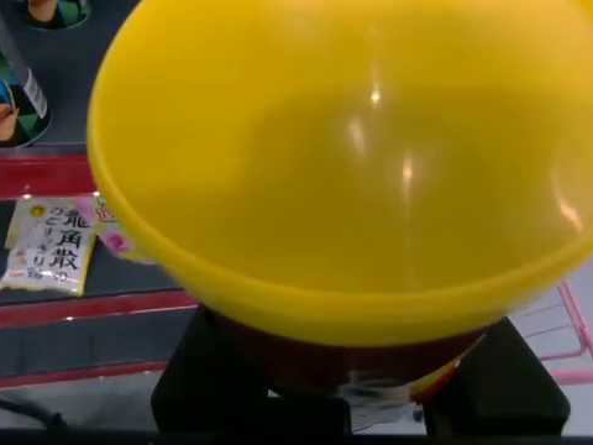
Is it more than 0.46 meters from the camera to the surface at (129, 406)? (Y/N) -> Y
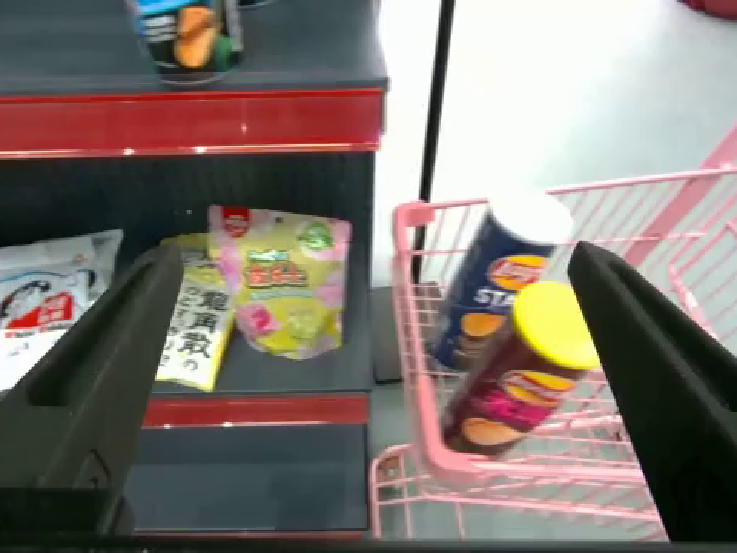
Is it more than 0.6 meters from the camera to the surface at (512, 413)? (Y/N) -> N
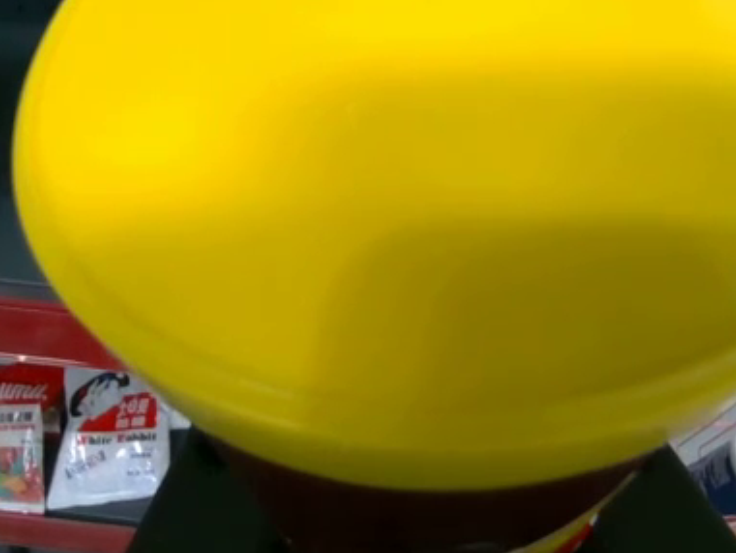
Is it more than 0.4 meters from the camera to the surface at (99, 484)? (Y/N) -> Y
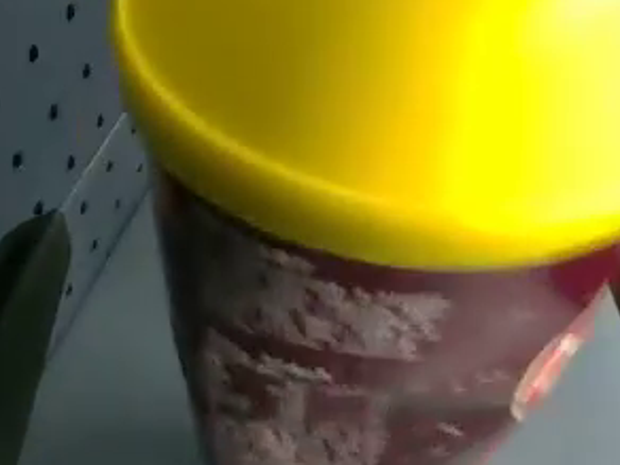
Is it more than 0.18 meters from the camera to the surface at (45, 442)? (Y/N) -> Y
